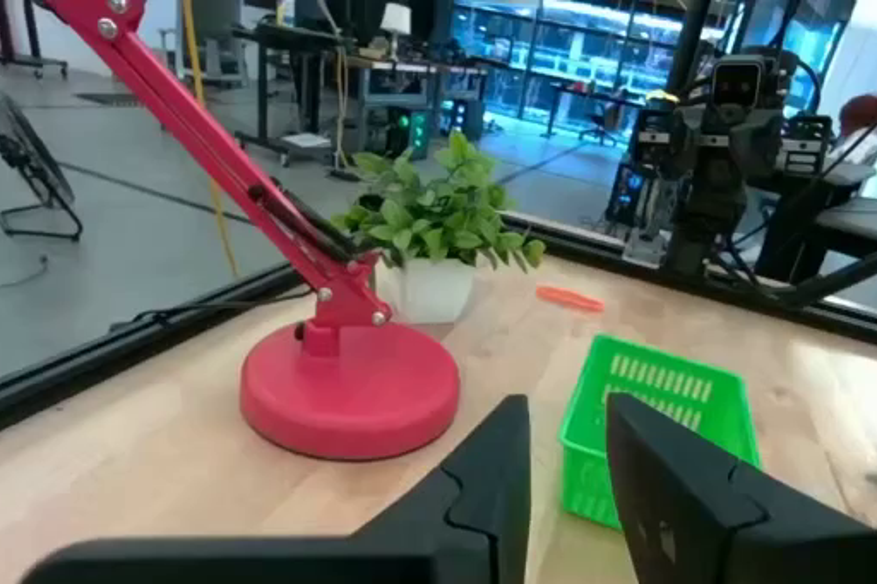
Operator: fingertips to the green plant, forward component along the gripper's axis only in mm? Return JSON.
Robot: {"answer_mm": 340}
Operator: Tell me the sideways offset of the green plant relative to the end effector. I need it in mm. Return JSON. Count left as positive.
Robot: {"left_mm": 76}
